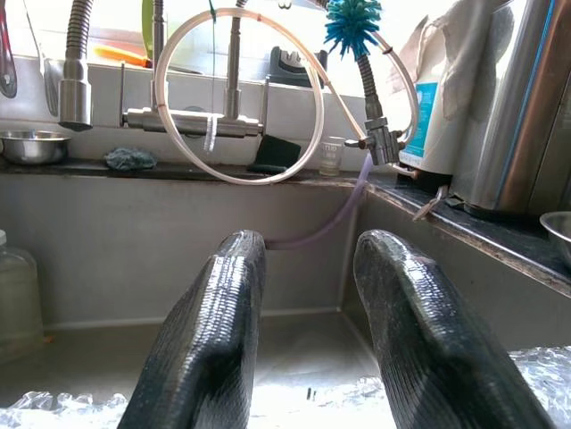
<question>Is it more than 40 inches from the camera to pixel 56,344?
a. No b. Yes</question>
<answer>a</answer>
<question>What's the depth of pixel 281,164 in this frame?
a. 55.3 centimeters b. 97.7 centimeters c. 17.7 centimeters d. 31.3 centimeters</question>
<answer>a</answer>
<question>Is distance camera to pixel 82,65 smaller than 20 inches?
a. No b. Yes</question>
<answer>b</answer>
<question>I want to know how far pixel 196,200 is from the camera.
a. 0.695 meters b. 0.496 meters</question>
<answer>b</answer>
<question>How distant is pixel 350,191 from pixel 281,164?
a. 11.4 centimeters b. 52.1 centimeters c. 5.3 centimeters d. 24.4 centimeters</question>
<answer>a</answer>
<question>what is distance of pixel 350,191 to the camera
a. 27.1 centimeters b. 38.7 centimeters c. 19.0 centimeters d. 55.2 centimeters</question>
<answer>d</answer>
